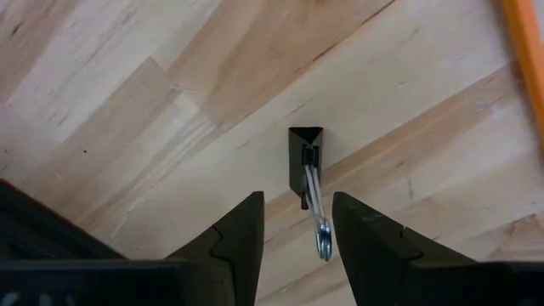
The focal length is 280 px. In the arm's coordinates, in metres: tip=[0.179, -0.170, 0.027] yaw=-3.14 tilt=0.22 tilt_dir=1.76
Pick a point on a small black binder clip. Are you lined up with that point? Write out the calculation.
Small black binder clip: pixel (305, 160)
Going straight down, the gripper lands at: (299, 197)
Offset right in the image ≈ 0.000 m
Offset up in the image ≈ 0.023 m
Image right, in the arm's axes = (cos(yaw), sin(yaw)) = (cos(-3.14), sin(-3.14)) = (-1.000, -0.002)
Image up, in the arm's axes = (-sin(yaw), cos(yaw)) = (0.002, -1.000)
Move = offset right · image right + offset up · image up = 0.000 · (-1.000, -0.002) + 0.023 · (0.002, -1.000) = (0.000, -0.023) m
Goal = tip + move = (0.179, -0.170) + (0.000, -0.023) = (0.179, -0.193) m
Distance to move = √(0.000² + (-0.023)²) = 0.023 m
Lined up (within 0.02 m)? 0.023 ≥ 0.02, so no
